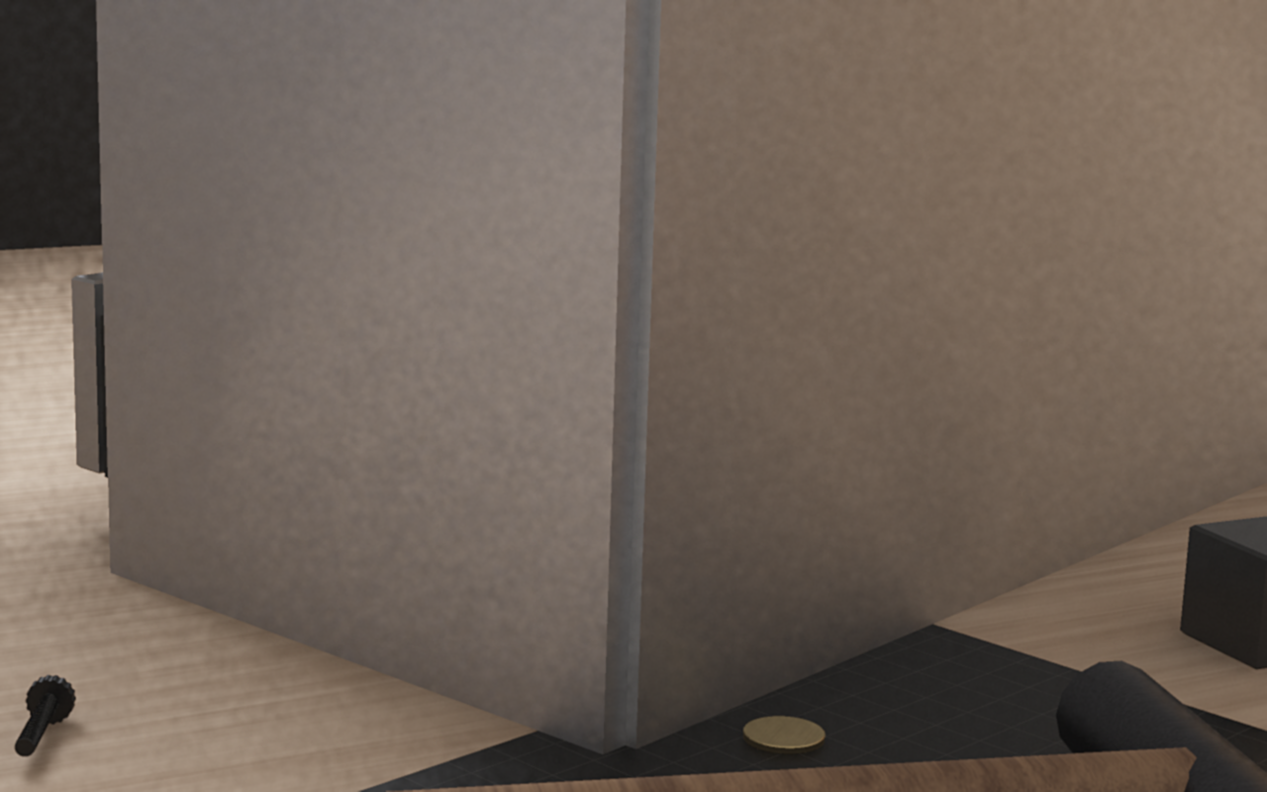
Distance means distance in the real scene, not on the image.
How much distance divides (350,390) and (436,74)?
0.09 metres

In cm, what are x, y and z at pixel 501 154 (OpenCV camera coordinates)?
(-3.2, -5.8, 54.0)

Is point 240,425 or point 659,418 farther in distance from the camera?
point 240,425

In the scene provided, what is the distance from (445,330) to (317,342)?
0.163 feet

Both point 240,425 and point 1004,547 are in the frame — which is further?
point 1004,547

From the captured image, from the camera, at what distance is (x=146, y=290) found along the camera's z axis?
0.64m

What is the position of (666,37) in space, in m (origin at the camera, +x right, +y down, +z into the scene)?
(0.008, -0.083, 0.515)

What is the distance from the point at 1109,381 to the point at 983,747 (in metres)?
0.19

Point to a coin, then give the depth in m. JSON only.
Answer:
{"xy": [784, 735], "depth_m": 0.560}

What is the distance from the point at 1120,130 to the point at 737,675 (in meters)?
0.22

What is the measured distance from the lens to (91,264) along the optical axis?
3.835ft

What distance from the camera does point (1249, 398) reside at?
0.79 meters

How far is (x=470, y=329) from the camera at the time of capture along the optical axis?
55.7cm

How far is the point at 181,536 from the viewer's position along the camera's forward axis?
64.8 centimetres

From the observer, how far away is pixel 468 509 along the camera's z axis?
567 mm

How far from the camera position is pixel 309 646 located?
2.029 ft

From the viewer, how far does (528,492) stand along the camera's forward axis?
0.55m

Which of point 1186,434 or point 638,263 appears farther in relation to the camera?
point 1186,434
